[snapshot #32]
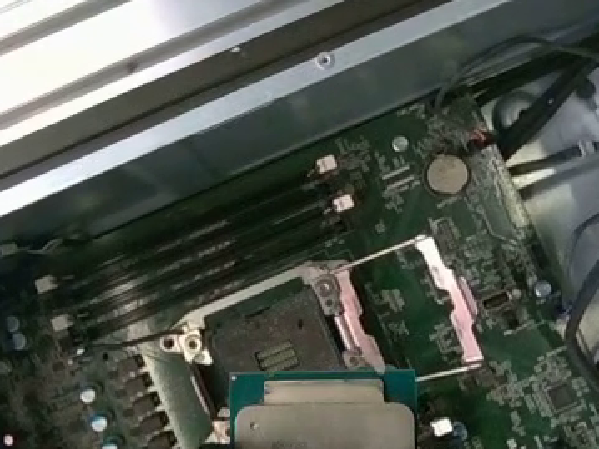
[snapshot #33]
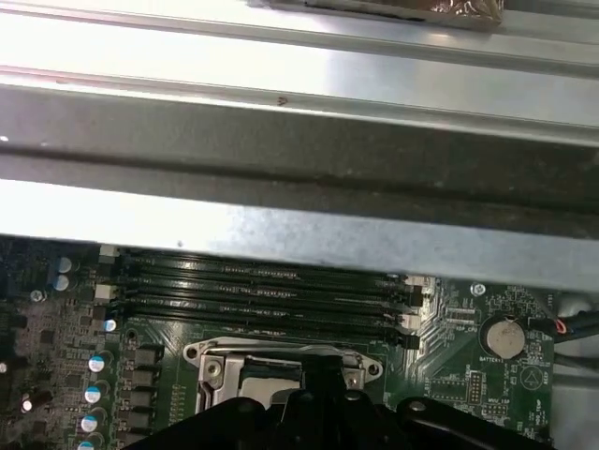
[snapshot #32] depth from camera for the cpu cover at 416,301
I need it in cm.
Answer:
33.1 centimetres from the camera.
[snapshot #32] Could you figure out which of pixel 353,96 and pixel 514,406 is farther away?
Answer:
That's pixel 514,406.
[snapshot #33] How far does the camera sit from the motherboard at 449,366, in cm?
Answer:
Close to 19.3 centimetres.
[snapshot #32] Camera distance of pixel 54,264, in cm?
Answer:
Depth: 32.9 centimetres.
